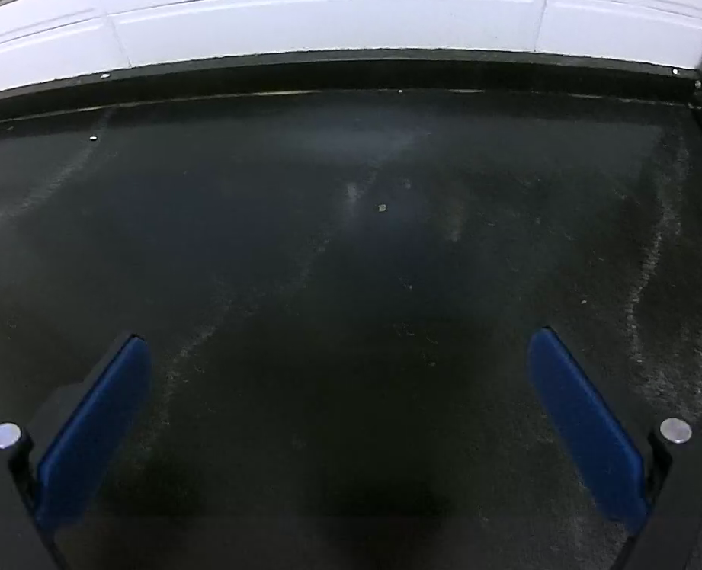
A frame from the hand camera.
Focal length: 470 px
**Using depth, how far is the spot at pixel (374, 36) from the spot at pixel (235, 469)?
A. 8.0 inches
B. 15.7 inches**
B

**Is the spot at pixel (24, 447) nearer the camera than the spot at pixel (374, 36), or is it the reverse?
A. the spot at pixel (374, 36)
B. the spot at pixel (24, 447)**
B

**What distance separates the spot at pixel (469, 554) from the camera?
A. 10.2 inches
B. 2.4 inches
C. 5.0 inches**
A

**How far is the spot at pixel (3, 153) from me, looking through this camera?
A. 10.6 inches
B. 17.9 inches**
B

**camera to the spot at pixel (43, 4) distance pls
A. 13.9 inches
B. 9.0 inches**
A

